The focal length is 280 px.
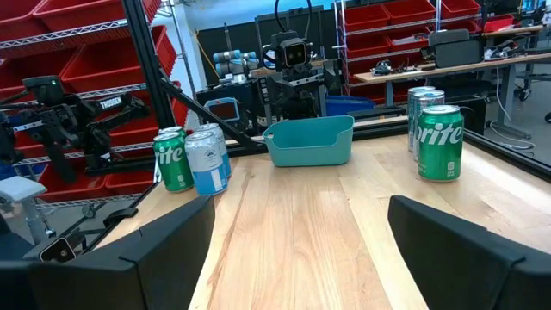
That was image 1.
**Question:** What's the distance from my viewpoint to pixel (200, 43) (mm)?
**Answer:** 3258 mm

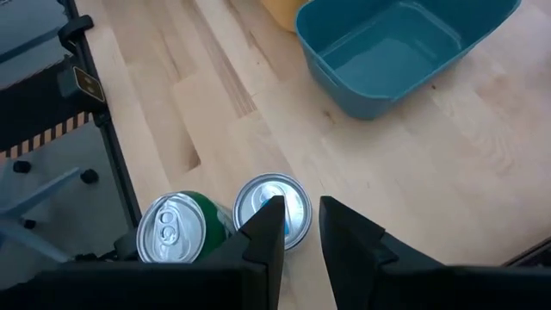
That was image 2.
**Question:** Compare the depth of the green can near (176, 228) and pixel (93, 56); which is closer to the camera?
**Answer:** the green can near (176, 228)

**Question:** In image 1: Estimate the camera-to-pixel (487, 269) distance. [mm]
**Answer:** 63 mm

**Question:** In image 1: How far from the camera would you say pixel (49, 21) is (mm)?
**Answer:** 1071 mm

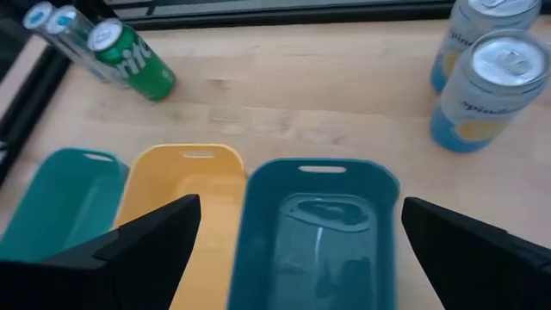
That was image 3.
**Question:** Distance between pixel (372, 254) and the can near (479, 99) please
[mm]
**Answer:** 178 mm

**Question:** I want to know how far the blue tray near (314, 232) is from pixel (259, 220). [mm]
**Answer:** 68 mm

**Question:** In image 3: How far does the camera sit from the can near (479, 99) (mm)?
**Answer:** 232 mm

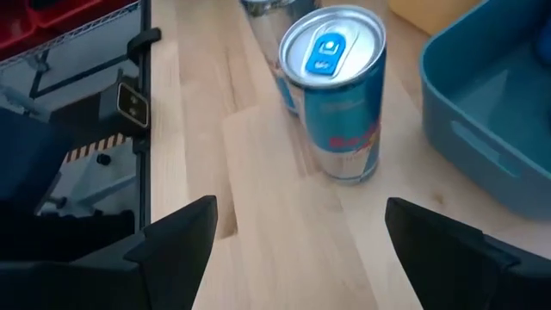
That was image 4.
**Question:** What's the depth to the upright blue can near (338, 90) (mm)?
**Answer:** 133 mm

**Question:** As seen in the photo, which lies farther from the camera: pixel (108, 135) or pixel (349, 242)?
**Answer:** pixel (108, 135)

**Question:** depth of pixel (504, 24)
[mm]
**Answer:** 208 mm

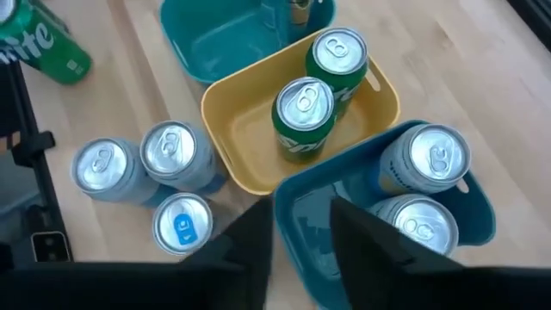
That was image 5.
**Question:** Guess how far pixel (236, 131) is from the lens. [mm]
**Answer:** 387 mm

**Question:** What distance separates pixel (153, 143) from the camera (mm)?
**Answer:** 260 mm

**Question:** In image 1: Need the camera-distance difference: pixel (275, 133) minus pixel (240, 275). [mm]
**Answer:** 376 mm

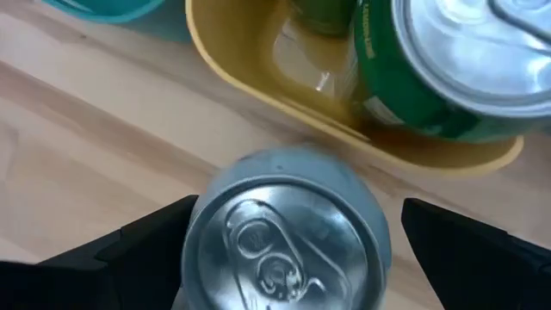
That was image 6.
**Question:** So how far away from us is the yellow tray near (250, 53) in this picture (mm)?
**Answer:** 165 mm

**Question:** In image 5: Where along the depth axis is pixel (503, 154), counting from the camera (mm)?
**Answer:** 365 mm

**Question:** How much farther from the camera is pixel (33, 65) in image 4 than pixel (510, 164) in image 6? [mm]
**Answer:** 1797 mm

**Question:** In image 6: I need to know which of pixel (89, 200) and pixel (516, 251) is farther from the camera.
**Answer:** pixel (89, 200)

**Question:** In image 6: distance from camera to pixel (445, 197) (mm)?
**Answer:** 177 mm

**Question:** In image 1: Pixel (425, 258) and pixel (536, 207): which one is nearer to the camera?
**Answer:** pixel (425, 258)

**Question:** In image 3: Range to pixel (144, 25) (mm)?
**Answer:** 552 mm

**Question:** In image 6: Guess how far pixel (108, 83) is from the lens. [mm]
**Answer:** 203 mm

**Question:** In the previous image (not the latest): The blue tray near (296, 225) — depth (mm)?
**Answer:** 352 mm

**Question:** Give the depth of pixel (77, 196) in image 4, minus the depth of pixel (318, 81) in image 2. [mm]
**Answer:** 959 mm

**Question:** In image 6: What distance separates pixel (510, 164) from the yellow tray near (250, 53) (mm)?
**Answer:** 172 mm

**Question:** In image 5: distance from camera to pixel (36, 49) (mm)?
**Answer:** 337 mm

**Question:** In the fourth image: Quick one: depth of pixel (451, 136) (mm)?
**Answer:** 186 mm

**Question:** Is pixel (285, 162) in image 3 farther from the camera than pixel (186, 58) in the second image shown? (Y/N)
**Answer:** N

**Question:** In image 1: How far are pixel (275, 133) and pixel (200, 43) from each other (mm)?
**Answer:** 2980 mm

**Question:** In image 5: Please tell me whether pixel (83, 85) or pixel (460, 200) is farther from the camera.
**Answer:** pixel (83, 85)

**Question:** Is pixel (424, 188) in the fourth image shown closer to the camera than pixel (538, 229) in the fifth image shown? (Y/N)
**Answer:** Y

